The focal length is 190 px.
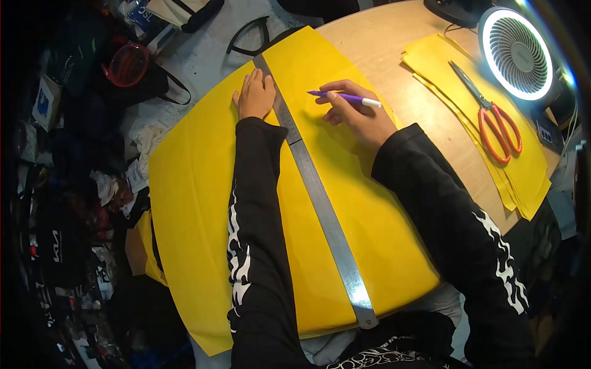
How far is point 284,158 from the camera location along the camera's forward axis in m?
0.315

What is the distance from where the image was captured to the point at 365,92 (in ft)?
0.711

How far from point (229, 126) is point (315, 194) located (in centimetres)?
25.5

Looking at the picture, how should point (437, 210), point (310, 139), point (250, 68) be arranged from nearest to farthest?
1. point (437, 210)
2. point (310, 139)
3. point (250, 68)

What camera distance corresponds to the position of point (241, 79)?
390 millimetres

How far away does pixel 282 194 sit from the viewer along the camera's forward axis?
1.008ft

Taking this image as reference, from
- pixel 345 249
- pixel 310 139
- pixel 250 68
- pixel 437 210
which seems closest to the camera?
pixel 437 210

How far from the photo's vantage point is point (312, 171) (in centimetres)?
29.3

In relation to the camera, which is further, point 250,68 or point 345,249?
point 250,68

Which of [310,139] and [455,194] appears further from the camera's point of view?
[310,139]

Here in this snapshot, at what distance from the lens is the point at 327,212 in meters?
0.275

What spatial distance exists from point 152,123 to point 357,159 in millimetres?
1384

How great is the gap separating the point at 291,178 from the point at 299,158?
36mm

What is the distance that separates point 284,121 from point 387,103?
182 millimetres

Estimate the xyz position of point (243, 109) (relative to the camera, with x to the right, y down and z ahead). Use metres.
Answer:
(-0.103, -0.147, 0.313)

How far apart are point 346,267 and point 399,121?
23.7cm

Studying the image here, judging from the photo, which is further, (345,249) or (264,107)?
(264,107)

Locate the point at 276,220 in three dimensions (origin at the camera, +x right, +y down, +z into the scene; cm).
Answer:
(-3.5, 4.5, 27.3)

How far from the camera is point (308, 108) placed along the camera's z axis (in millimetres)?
310

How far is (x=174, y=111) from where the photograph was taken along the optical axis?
1.039 m

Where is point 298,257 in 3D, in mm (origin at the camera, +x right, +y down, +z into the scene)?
(-2, 106, 280)

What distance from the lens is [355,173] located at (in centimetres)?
26.9

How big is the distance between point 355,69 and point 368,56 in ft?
0.152
